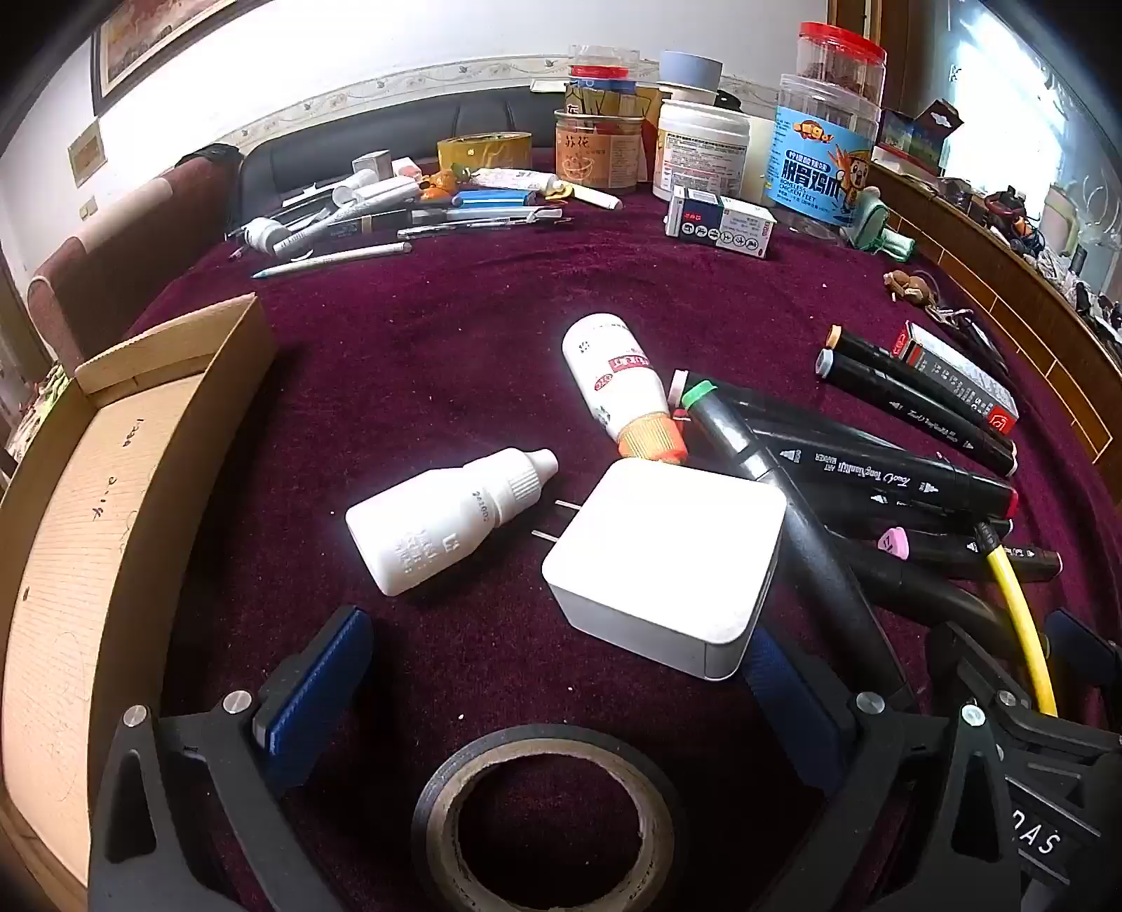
Query: What is the distance between the white dropper bottle at (449,523) and the black tape roll at (553,806), measured point to point (millimeters)? No need to be exact. Answer in a sentence.
Result: The segment joining the white dropper bottle at (449,523) and the black tape roll at (553,806) has a length of 77 mm.
Query: What is the distance between the small box at (722,221) and the orange-capped bottle at (621,386), measured point to point (millimeters)? No need to be exact. Answer in a sentence.
Result: The segment joining the small box at (722,221) and the orange-capped bottle at (621,386) has a length of 212 mm.
Query: How much distance separates the camera from the white charger block at (667,561) (millimeters)? No need to be exact. Answer in a sentence.
Result: The z-distance from the camera to the white charger block at (667,561) is 89 mm.
Query: quick check: the orange-capped bottle at (621,386) or the black tape roll at (553,806) closer to cam? Answer in a sentence.
Result: Between the orange-capped bottle at (621,386) and the black tape roll at (553,806), the lens is nearest to the black tape roll.
Query: Is the white dropper bottle at (449,523)'s width bigger than 9.9 mm?
Result: yes
Query: Which is at a greater distance from the camera, the small box at (722,221) or the white dropper bottle at (449,523)? Answer in a sentence.
Result: Measured from the camera, the farther of the small box at (722,221) and the white dropper bottle at (449,523) is the small box.
